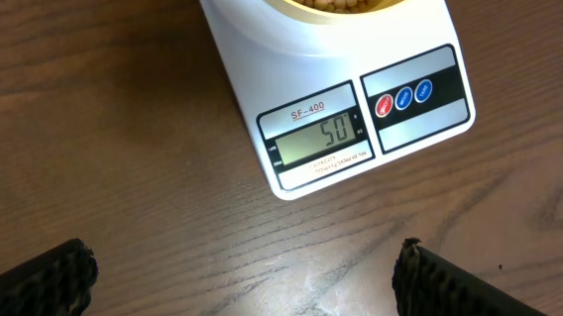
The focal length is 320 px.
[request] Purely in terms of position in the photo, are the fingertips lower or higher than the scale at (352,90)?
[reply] Lower.
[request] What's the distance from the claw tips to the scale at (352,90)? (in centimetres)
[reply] 15.2 centimetres.
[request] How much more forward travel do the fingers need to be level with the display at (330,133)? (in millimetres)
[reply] 125 millimetres.
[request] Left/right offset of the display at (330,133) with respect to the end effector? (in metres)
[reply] Right: 0.055 metres.
